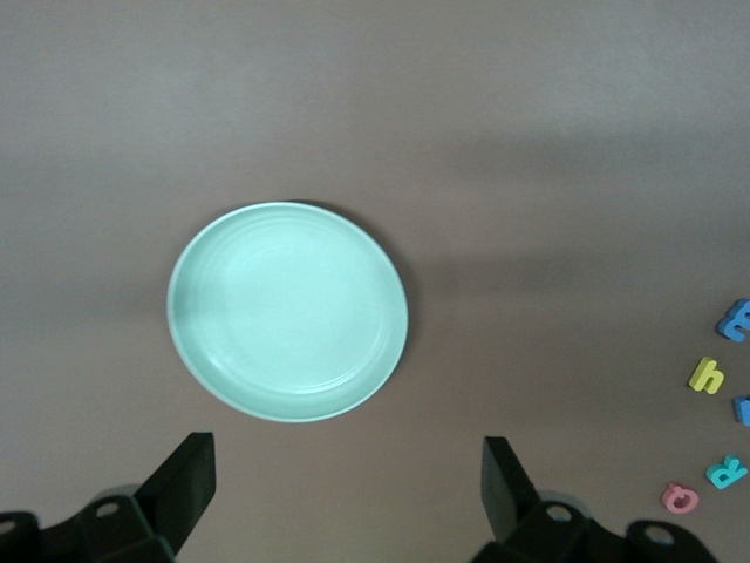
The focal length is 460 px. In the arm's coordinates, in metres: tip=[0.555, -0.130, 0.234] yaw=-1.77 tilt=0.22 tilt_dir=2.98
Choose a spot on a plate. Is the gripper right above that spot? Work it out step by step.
Plate: at (287, 316)
Where the gripper would land: (363, 274)
Offset right in the picture ~ -0.069 m
Offset up in the picture ~ -0.038 m
Picture right, in the arm's axes = (cos(yaw), sin(yaw)) = (cos(-1.77), sin(-1.77)) = (-0.198, -0.980)
Picture up, in the arm's axes = (-sin(yaw), cos(yaw)) = (0.980, -0.198)
Move = offset right * picture right + offset up * picture up = -0.069 * (-0.198, -0.980) + (-0.038) * (0.980, -0.198) = (-0.024, 0.075) m
New position = tip + move = (0.555, -0.130) + (-0.024, 0.075) = (0.531, -0.055) m
Distance to move = sqrt((-0.024)**2 + 0.075**2) = 0.079 m
Lined up (within 0.02 m)? 0.079 >= 0.02, so no
